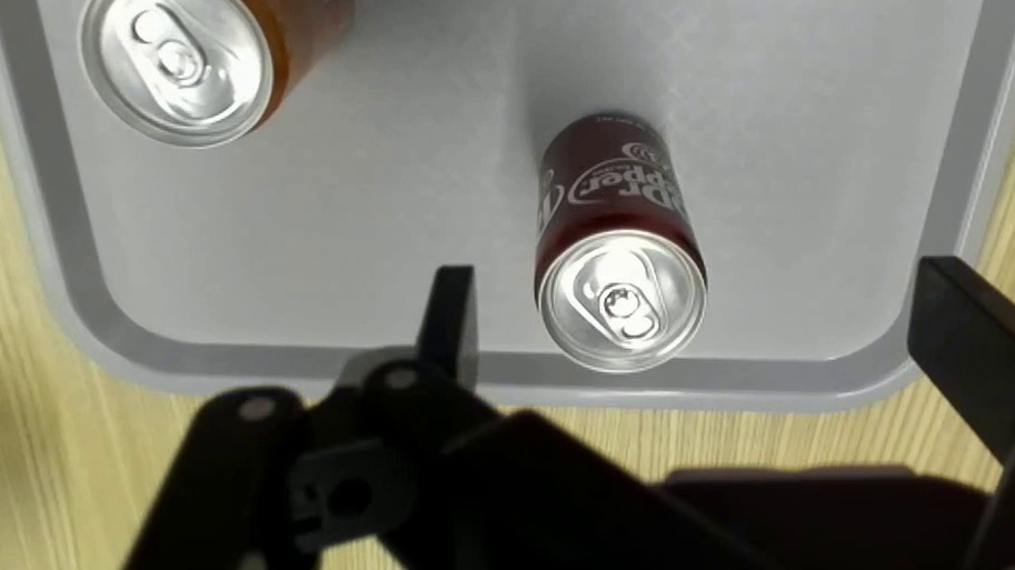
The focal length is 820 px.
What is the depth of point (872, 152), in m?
0.35
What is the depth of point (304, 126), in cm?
34.9
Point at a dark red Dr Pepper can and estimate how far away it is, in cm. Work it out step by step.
Location: (620, 276)
Edges: (536, 268), (687, 220)
Size in pixels = √((687 − 536)² + (268 − 220)²) = 158 px
Real size ≈ 5.0 cm
Depth = focal length × real size / size in pixels = 820 × 5.0 / 158 = 25.9 cm
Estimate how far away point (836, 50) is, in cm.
32.9
